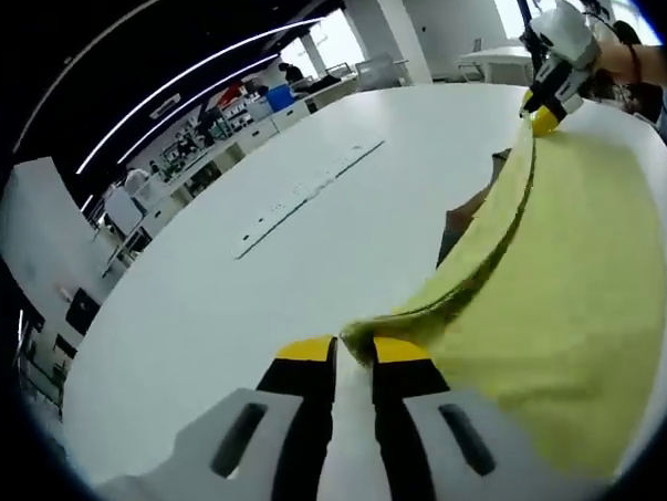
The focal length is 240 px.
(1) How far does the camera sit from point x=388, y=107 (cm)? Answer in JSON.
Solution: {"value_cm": 49.9}
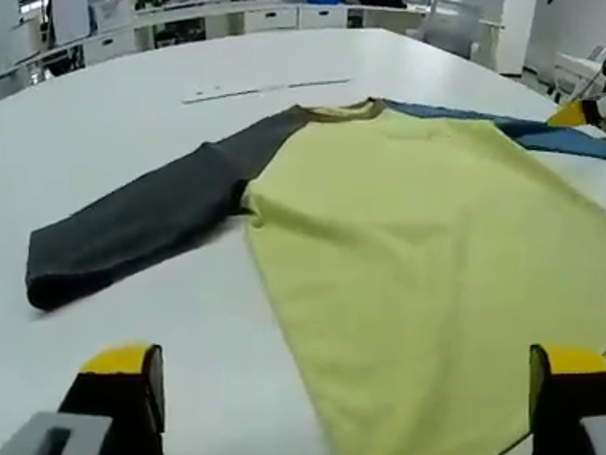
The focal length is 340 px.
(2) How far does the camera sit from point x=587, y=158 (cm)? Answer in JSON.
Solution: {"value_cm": 37.1}
